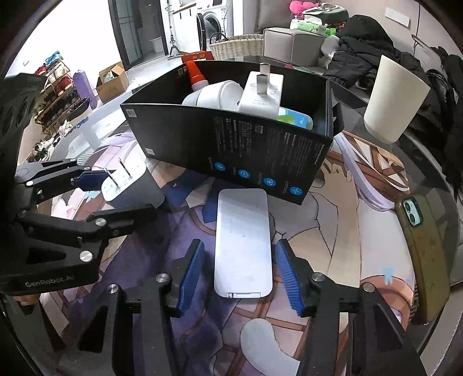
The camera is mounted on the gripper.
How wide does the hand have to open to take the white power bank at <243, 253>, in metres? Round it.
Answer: ~0.04 m
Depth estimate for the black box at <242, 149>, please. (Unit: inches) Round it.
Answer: ~5 in
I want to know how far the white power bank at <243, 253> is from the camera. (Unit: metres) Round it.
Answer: ~0.12 m
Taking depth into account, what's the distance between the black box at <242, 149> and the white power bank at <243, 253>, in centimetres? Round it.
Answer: ~7 cm
